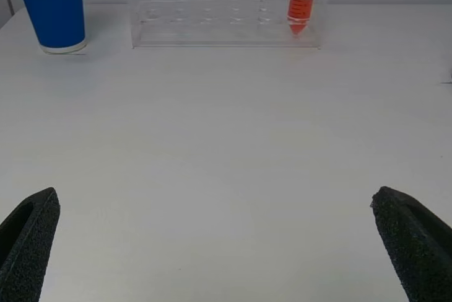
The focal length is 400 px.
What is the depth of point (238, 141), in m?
0.364
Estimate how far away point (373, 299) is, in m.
0.242
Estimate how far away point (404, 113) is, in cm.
39.8
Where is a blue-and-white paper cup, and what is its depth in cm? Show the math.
Pixel: (62, 25)
Endpoints: (32, 22), (83, 18)
Size in pixels = √((83 − 32)² + (22 − 18)²) = 51 px
True size ≈ 6.0 cm
Depth = focal length × true size ÷ size in pixels = 400 × 6.0 ÷ 51 = 47.1 cm
